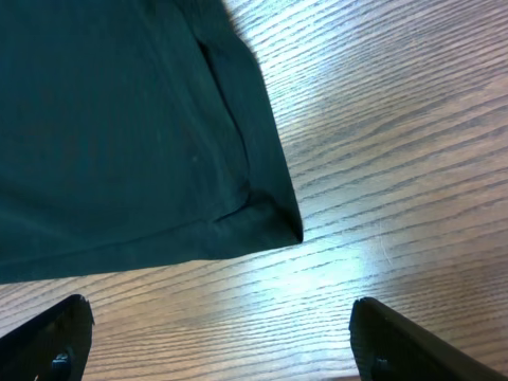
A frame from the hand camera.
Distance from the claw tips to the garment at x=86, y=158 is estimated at 204 mm.
